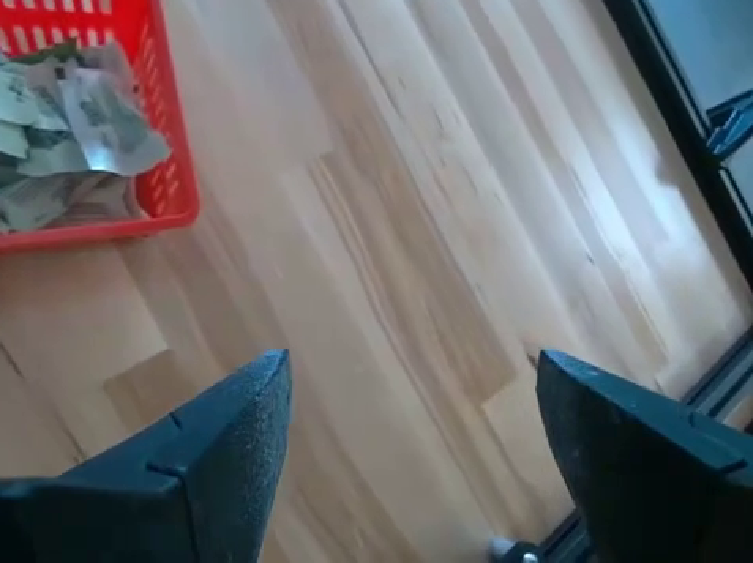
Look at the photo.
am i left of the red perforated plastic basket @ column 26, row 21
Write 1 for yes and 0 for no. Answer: 0
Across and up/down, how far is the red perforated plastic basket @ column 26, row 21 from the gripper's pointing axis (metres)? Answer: Go 0.161 metres left and 0.084 metres up.
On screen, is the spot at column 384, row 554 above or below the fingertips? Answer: In the picture, the spot at column 384, row 554 is below the fingertips.
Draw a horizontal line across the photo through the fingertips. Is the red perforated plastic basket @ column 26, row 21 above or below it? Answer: In the photo, the red perforated plastic basket @ column 26, row 21 is above the fingertips.
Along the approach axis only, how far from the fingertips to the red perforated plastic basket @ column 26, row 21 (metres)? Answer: 0.148 metres or so.
